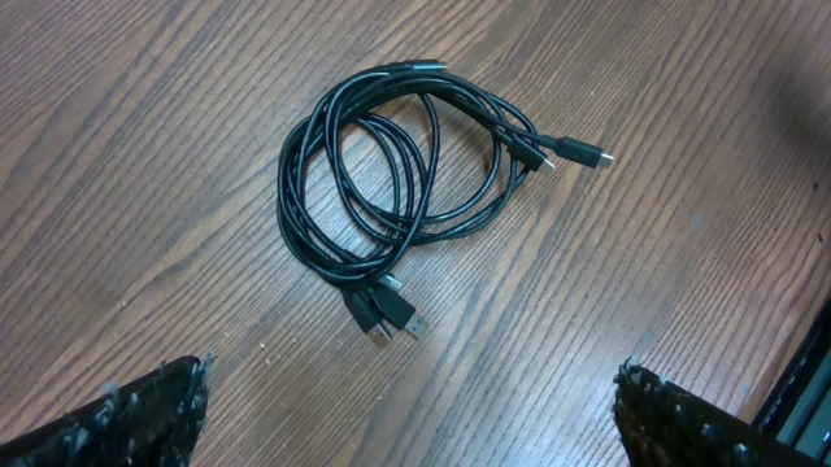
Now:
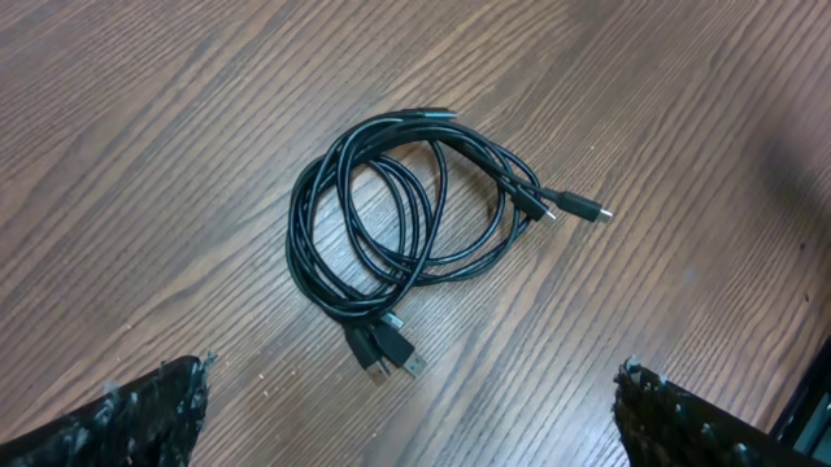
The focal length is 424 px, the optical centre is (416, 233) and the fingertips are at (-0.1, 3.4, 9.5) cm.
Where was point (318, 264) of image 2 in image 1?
[312, 230]
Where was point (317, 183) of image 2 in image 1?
[305, 146]
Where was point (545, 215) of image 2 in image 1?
[544, 164]
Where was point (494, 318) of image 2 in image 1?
[495, 275]
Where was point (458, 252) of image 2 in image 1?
[456, 208]
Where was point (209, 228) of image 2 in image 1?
[198, 200]
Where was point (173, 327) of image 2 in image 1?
[169, 302]
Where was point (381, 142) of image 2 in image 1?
[368, 98]
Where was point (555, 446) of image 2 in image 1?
[563, 400]
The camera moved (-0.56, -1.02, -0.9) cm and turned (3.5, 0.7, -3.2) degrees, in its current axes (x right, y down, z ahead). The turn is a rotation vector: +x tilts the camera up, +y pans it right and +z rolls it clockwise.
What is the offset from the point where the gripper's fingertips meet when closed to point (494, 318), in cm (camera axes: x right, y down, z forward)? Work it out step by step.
In image 1: (495, 275)
Lens distortion: small
With the camera's turn undone = (495, 275) rotated by (-3.5, -0.7, 3.2) degrees = (487, 305)
Shift in y = 305 − 318 = -13 px
Pixels from centre = 305 − 233 = 72 px
Depth = (focal length × move down − pixels from centre × move ahead) ÷ shift = (424 × (-1.02) − 72 × (-0.9)) ÷ (-13) = (-432.48 − (-64.8)) ÷ (-13) = -367.68 ÷ (-13) = 28.3 cm
Right of the camera = (x − centre x) × depth ÷ focal length = (494 − 416) × 28.3 ÷ 424 = 5.2 cm
Down from the camera = (y − centre y) × depth ÷ focal length = (318 − 233) × 28.3 ÷ 424 = 5.7 cm
From the fingertips = (right, down, depth) − fingertips = (5.2, 5.7, 28.3) − (-0.1, 3.4, 9.5) = (5.3, 2.3, 18.8) cm
Is that point where the fingertips would close? no
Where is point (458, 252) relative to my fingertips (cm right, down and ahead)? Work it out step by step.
In image 1: (456, 208)
Lens distortion: small
With the camera's turn undone = (456, 208) rotated by (-3.5, -0.7, 3.2) degrees = (451, 236)
Shift in y = 236 − 252 = -16 px
Pixels from centre = 236 − 233 = 3 px
Depth = (focal length × move down − pixels from centre × move ahead) ÷ shift = (424 × (-1.02) − 3 × (-0.9)) ÷ (-16) = (-432.48 − (-2.7)) ÷ (-16) = -429.78 ÷ (-16) = 26.9 cm
Right of the camera = (x − centre x) × depth ÷ focal length = (458 − 416) × 26.9 ÷ 424 = 2.7 cm
Down from the camera = (y − centre y) × depth ÷ focal length = (252 − 233) × 26.9 ÷ 424 = 1.2 cm
From the fingertips = (right, down, depth) − fingertips = (2.7, 1.2, 26.9) − (-0.1, 3.4, 9.5) = (2.8, -2.2, 17.4) cm
Is that point where the fingertips would close? no
